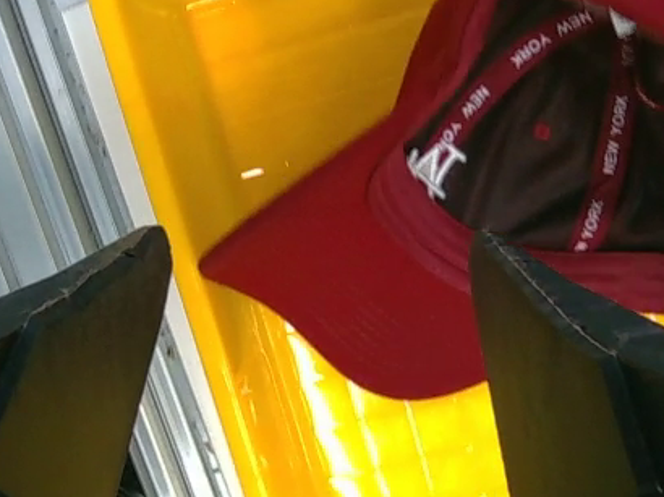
Is the white LA logo beyond where the jaws end up after a 7 cm advance along their pointing direction? (Y/N)
Y
What's the horizontal offset of the dark red cap from the tool tip in this view? (Unit: cm) Round it.
right 11
Tell me the distance from the viewpoint to the yellow tray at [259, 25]. (Unit: cm) Round it.
31
